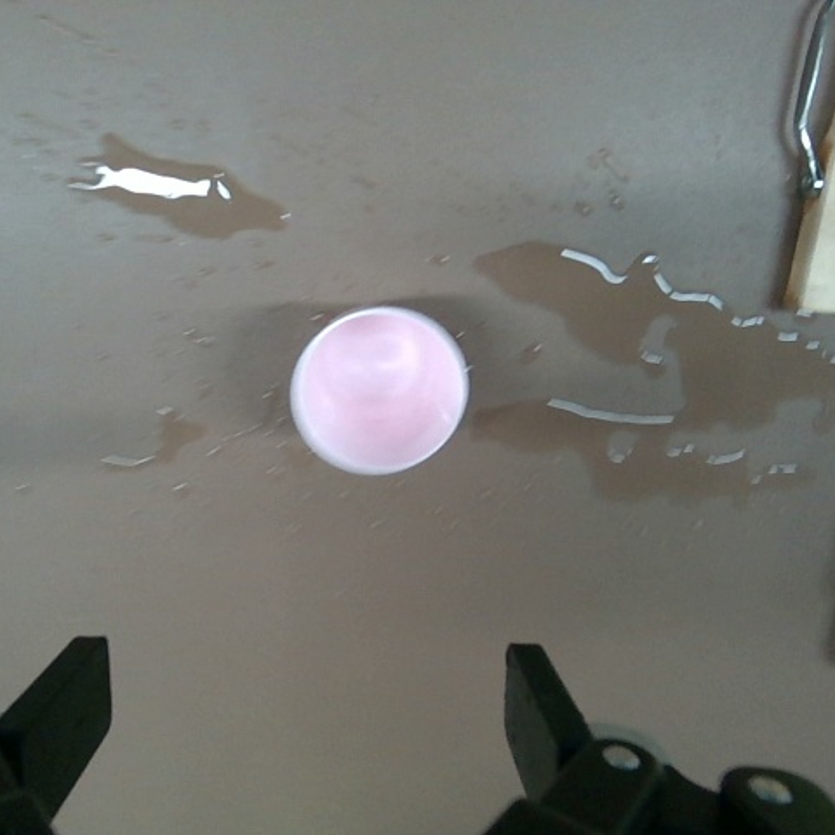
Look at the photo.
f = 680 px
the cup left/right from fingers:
Right by 1 inch
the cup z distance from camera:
14 inches
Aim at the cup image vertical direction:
Up
